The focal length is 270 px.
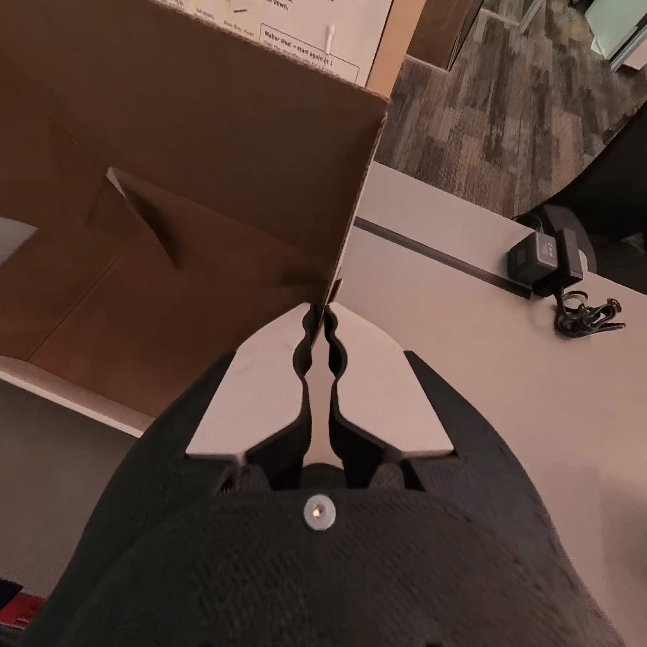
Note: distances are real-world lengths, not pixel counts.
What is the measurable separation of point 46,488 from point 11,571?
0.230 ft

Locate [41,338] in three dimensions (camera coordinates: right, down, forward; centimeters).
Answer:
(-34.8, 1.9, 33.5)

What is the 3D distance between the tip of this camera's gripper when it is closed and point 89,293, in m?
0.39

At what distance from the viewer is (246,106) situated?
0.16 meters

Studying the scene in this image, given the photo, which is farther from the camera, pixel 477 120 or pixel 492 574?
pixel 477 120

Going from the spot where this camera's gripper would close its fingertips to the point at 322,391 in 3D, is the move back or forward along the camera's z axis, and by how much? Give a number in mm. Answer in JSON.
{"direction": "forward", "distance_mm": 234}

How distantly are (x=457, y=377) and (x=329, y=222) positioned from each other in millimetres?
319

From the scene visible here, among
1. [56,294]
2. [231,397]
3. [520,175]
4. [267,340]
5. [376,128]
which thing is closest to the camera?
[231,397]

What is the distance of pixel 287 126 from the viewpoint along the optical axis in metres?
0.17

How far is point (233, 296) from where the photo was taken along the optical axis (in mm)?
401

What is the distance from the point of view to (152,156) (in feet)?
0.83

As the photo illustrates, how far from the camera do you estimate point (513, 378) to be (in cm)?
43.7

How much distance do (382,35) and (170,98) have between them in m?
0.27

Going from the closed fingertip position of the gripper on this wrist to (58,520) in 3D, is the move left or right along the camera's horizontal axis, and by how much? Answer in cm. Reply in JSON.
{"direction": "left", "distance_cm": 27.6}

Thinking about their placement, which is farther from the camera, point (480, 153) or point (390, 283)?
point (480, 153)

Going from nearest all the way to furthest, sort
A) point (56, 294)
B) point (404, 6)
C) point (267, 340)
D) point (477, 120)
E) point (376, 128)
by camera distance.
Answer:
point (267, 340) → point (376, 128) → point (404, 6) → point (56, 294) → point (477, 120)

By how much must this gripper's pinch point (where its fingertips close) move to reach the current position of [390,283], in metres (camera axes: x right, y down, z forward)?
(0.114, -0.061, 0.316)

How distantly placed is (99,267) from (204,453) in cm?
42.8

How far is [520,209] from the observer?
5.454 feet

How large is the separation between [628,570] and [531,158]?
2.34 m

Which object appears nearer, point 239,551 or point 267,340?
point 239,551

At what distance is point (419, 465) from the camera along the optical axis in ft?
0.20

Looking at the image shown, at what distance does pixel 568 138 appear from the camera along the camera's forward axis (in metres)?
2.06

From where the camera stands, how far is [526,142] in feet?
6.35

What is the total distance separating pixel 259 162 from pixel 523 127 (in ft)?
8.85

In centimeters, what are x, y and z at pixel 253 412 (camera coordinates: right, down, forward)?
(-1.9, 2.4, 7.4)

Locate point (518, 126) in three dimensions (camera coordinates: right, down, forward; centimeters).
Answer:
(143.0, -144.8, 199.5)
